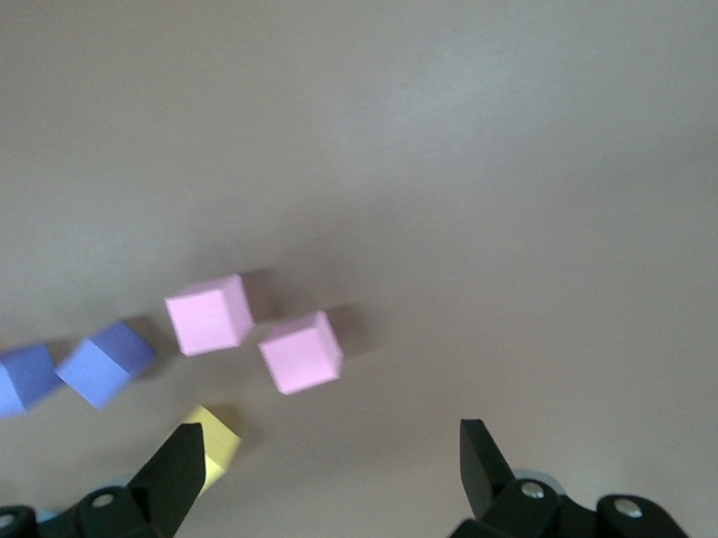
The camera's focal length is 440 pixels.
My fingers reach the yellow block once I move 151 millimetres to the left, 183 millimetres down and 331 millimetres forward.
